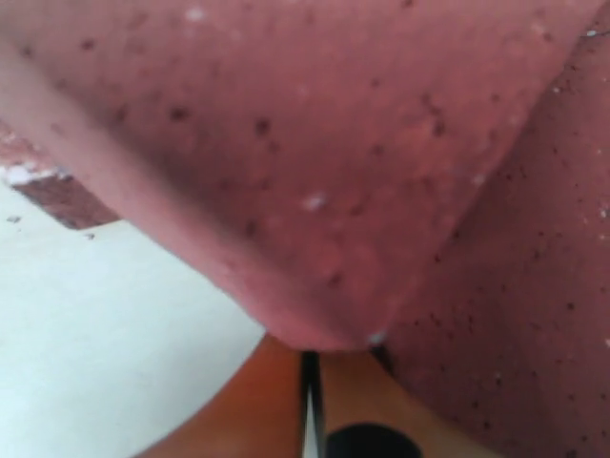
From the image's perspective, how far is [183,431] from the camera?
6.4 centimetres

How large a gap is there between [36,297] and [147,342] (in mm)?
33

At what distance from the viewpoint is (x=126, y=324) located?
137 mm

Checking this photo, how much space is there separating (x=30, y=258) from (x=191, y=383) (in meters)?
0.059

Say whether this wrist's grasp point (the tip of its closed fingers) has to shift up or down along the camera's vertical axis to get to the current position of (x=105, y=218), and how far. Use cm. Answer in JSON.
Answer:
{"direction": "up", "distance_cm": 2.9}

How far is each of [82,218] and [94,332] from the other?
0.033m

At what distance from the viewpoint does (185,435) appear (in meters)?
0.063

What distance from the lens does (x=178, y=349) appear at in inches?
5.46

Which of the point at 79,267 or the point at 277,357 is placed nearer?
the point at 277,357

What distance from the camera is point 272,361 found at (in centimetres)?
8.5

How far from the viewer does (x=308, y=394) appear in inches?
3.96

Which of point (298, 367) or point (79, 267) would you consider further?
point (79, 267)

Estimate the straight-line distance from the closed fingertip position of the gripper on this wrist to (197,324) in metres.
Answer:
0.040

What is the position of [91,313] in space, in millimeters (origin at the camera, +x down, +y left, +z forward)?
(30, 61, 136)

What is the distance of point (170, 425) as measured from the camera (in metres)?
0.133

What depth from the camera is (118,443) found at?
130mm

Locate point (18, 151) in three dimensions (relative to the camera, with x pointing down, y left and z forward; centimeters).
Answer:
(-1.2, 5.8, 9.7)

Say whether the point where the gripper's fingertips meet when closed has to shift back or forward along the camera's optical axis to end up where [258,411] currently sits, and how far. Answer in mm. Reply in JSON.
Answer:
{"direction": "back", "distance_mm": 50}

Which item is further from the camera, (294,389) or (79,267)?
(79,267)

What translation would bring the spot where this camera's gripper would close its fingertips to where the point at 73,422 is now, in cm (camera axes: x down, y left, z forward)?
(2.6, 6.4, 0.9)

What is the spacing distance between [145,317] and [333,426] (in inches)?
3.54

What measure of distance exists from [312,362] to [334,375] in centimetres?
1.8

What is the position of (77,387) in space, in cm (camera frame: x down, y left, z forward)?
(5.0, 6.2, 13.1)

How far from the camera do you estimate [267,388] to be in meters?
0.076

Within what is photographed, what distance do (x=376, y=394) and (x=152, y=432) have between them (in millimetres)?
86
